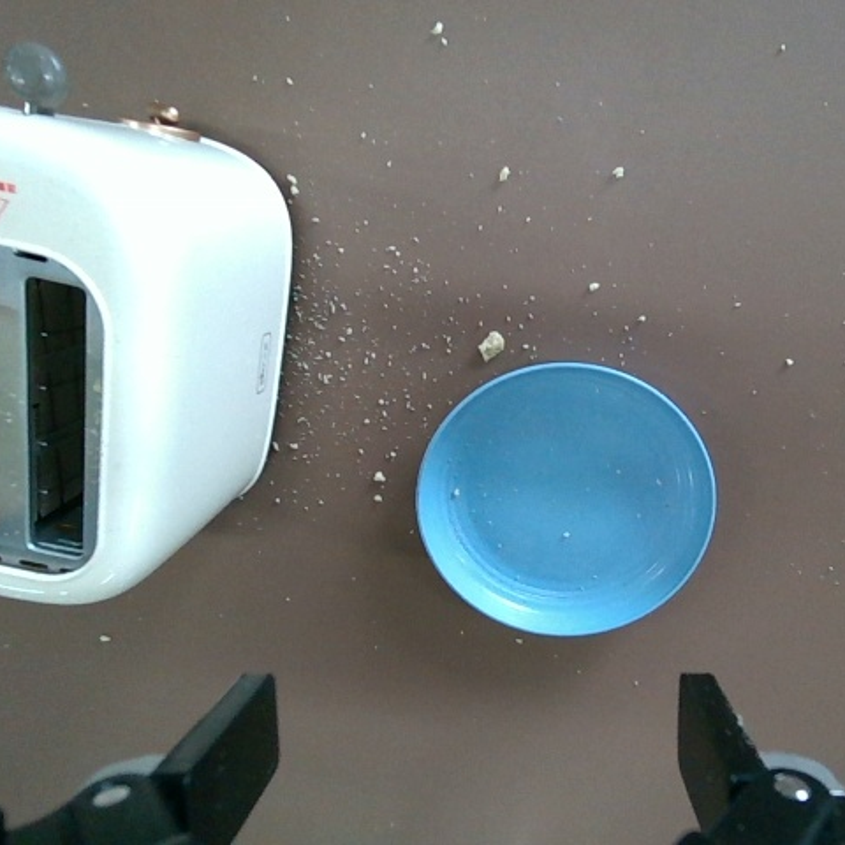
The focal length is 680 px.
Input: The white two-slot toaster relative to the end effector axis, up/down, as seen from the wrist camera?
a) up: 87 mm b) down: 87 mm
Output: a
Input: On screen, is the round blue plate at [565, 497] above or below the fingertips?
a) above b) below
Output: a
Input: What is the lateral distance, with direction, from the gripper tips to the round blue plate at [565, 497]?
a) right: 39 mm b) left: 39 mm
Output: a
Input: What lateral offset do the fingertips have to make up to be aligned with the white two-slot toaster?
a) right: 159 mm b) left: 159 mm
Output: b
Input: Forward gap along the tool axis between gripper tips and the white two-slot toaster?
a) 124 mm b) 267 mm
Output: a
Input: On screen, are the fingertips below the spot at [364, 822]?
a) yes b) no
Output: b
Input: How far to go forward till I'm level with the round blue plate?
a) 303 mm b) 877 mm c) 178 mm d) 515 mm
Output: a
